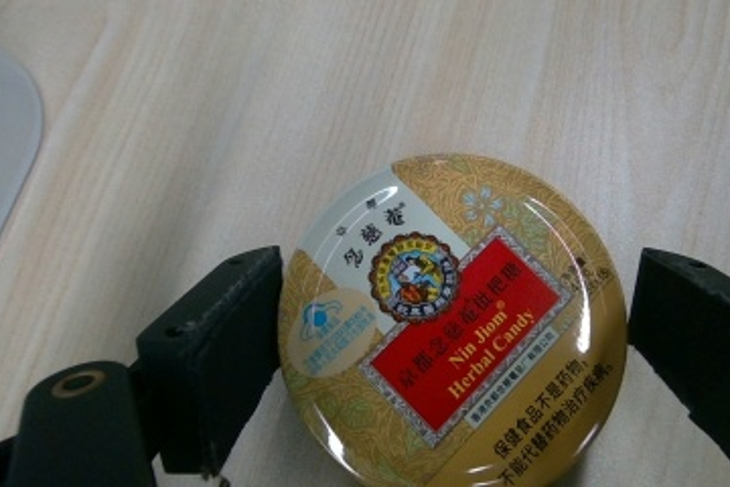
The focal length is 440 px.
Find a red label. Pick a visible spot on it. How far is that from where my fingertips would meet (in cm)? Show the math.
Where the fingertips would meet: pixel (457, 273), depth: about 11.4 cm
Red label: pixel (436, 364), depth: about 8.6 cm
Forward = object depth - fingertip depth = 8.6 - 11.4 = -2.8 cm
Right of the fingertips: about -0.6 cm
Down from the fingertips: about 1.6 cm
Total distance = sqrt(forward^2 + right^2 + down^2) = sqrt((-2.8)^2 + (-0.6)^2 + 1.6^2) = 3.3 cm
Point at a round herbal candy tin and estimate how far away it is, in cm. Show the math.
Location: (453, 307)
Edge pixels: (280, 320), (623, 320)
Span in pixels = 623 - 280 = 343 px
Real span: about 6.8 cm
Depth = focal length * real span / span in pixels = 440 * 6.8 / 343 = 8.7 cm
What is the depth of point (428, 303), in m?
0.088
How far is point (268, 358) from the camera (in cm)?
8.2
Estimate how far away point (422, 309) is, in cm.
8.8
